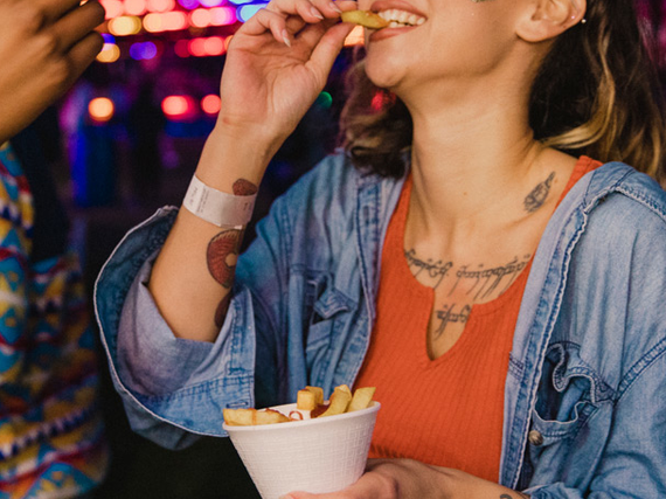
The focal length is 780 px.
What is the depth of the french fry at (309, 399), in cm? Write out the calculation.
Edge pixels: (296, 401), (324, 401)
True span ≈ 4.9 cm
Span in pixels = 324 − 296 = 28 px
Depth = focal length × true span ÷ span in pixels = 780 × 4.9 ÷ 28 = 136.5 cm
